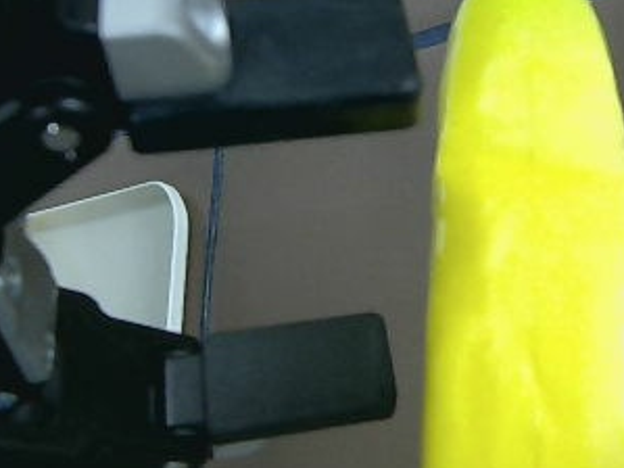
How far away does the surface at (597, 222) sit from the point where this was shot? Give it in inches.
about 4.5 inches
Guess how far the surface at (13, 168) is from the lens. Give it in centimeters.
about 14.4 centimeters
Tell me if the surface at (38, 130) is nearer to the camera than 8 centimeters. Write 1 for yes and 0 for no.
0
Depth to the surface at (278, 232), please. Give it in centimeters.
about 55.6 centimeters
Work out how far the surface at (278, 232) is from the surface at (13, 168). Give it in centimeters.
about 41.3 centimeters
